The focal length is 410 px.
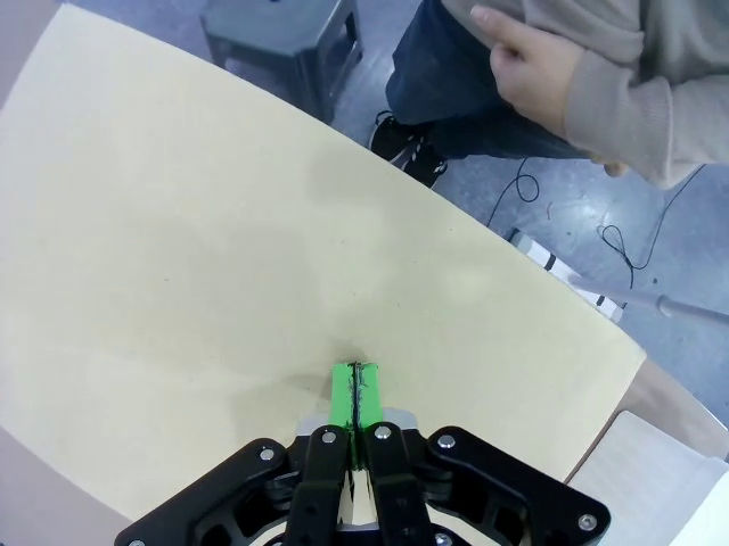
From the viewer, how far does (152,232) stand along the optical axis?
151 mm

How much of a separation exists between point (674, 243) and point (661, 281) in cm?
15.2

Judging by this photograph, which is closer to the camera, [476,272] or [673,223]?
[476,272]

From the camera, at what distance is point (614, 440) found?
30.2 cm

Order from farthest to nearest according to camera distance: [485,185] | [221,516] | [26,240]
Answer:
[485,185] > [26,240] > [221,516]

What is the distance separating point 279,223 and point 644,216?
56.51 inches

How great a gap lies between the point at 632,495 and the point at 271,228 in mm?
324

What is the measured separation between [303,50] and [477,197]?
2.149 ft

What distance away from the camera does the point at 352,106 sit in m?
1.08

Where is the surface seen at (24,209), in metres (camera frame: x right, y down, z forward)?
(-0.157, -0.034, 0.142)

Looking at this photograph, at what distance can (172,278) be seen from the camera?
154 mm

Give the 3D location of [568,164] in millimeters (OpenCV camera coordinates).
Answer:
(630, -367, 1137)

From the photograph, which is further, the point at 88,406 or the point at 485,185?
the point at 485,185

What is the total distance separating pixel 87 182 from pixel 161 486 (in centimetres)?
14.5

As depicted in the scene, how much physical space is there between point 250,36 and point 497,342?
2.489 feet

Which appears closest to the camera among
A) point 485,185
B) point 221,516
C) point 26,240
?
point 221,516

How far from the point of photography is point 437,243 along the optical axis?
16.1cm

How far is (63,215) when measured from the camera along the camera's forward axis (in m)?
0.14

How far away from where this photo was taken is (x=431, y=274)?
16.2cm

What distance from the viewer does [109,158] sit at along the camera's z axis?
0.471 feet

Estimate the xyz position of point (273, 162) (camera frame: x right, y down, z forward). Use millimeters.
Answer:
(-35, -46, 151)

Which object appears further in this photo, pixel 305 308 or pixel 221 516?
pixel 305 308

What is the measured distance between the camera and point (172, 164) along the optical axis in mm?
147
